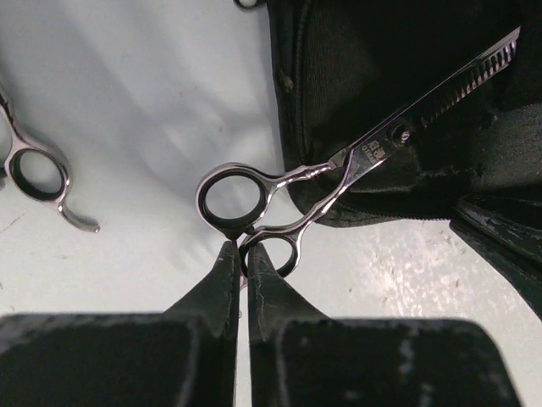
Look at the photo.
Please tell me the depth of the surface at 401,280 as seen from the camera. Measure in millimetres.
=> 182 millimetres
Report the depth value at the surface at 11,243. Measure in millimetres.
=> 159 millimetres
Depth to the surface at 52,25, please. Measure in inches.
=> 4.7 inches
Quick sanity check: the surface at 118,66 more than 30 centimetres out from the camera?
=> no
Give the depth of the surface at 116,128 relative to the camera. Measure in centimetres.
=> 13.8 centimetres
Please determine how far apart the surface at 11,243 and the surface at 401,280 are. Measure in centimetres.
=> 18.5 centimetres
